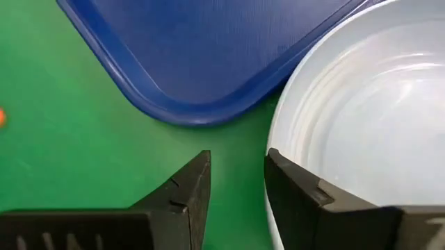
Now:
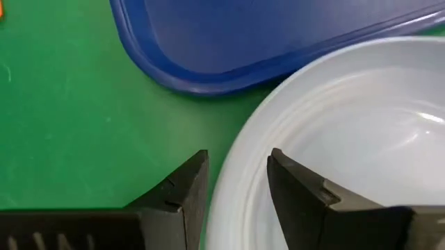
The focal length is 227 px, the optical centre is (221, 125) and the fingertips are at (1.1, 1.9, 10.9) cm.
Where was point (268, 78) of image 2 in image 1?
[274, 85]
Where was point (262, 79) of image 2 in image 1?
[269, 88]
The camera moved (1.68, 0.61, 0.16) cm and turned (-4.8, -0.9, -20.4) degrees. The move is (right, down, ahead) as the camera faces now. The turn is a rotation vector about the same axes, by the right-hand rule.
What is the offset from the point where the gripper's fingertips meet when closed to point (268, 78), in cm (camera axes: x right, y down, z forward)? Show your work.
Same point in image 1: (274, 85)
Lens distortion: small
Corrected for the turn = (274, 85) rotated by (4.8, 0.9, 20.4) degrees = (293, 87)
Disparity in x = 293 - 268 = 25 px
Pixels from centre = 293 - 221 = 72 px
Depth = (focal length × move right - pixels from centre × move ahead) / disparity = (227 × 1.68 - 72 × 0.16) / 25 = (381.36 - 11.52) / 25 = 369.84 / 25 = 14.8 cm
Right of the camera = (x - centre x) × depth / focal length = (268 - 221) × 14.8 / 227 = 3.1 cm
Down from the camera = (y - centre y) × depth / focal length = (78 - 125) × 14.8 / 227 = -3.1 cm
Offset = (right, down, depth) - fingertips = (3.1, -3.1, 14.8) - (1.1, 1.9, 10.9) = (2.0, -5.0, 3.9) cm
Would the fingertips close on that exact spot? no
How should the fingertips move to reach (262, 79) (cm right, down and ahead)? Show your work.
Same point in image 1: (269, 88)
Lens distortion: small
Corrected for the turn = (269, 88) rotated by (4.8, 0.9, 20.4) degrees = (287, 89)
Disparity in x = 287 - 262 = 25 px
Pixels from centre = 287 - 221 = 66 px
Depth = (focal length × move right - pixels from centre × move ahead) / disparity = (227 × 1.68 - 66 × 0.16) / 25 = (381.36 - 10.56) / 25 = 370.8 / 25 = 14.8 cm
Right of the camera = (x - centre x) × depth / focal length = (262 - 221) × 14.8 / 227 = 2.7 cm
Down from the camera = (y - centre y) × depth / focal length = (79 - 125) × 14.8 / 227 = -3.0 cm
Offset = (right, down, depth) - fingertips = (2.7, -3.0, 14.8) - (1.1, 1.9, 10.9) = (1.6, -4.9, 3.9) cm
Would the fingertips close on that exact spot? no
